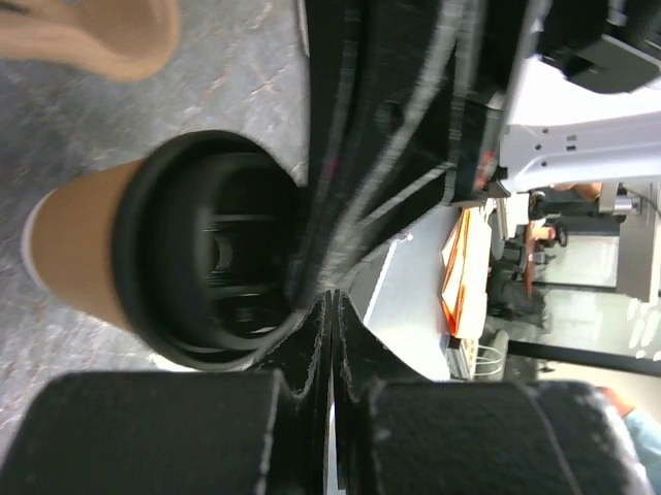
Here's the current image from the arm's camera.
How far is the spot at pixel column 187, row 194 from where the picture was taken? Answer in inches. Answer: 4.8 in
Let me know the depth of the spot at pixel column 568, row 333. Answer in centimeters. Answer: 394.3 cm
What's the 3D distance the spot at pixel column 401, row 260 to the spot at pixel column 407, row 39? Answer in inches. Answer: 19.6 in
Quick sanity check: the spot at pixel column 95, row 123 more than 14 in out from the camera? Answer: no
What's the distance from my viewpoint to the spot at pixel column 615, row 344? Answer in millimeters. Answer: 3791 mm
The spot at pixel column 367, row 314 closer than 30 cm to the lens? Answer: no
